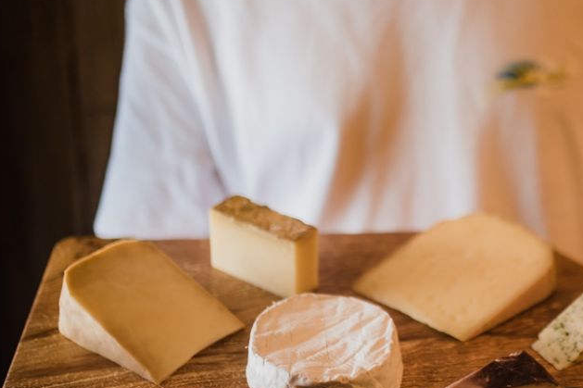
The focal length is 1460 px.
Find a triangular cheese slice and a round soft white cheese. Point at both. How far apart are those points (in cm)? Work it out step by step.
Triangular cheese slice: pixel (139, 310), depth: about 102.3 cm
Round soft white cheese: pixel (323, 355), depth: about 97.6 cm
Gap across the image: about 13.5 cm
Depth gap = 102.3 - 97.6 = 4.7 cm
Straight-line distance = sqrt(gap across the image^2 + depth gap^2) = sqrt(13.5^2 + 4.7^2) = 14.3 cm
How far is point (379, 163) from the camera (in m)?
1.342
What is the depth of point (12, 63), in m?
1.460
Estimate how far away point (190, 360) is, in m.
1.020
